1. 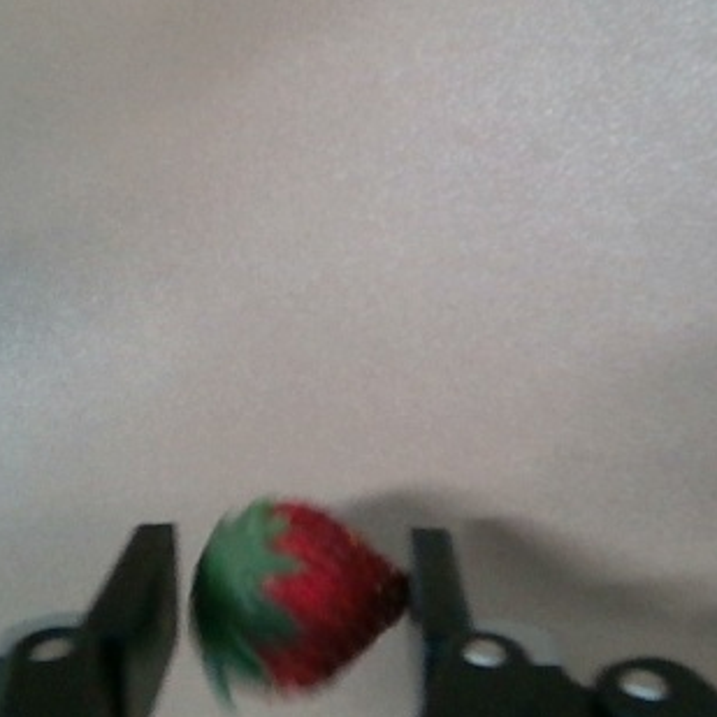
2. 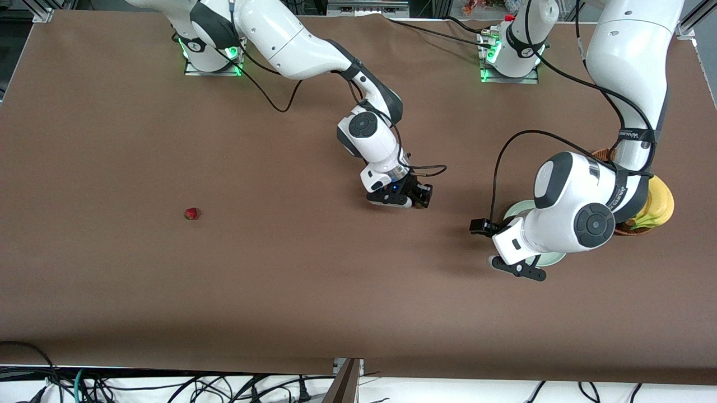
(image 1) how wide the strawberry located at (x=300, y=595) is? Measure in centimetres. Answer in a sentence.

The estimated width of the strawberry located at (x=300, y=595) is 3.1 centimeters.

